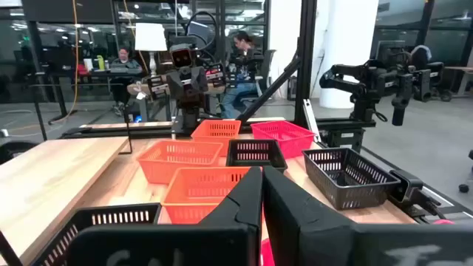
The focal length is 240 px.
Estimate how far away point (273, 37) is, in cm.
409.8
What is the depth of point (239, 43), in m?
3.299
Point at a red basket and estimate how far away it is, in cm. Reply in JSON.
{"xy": [284, 131], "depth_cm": 73.1}
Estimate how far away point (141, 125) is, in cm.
87.0
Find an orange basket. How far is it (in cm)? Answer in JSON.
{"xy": [173, 154], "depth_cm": 56.2}
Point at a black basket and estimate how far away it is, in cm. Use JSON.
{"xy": [363, 188], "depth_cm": 39.7}
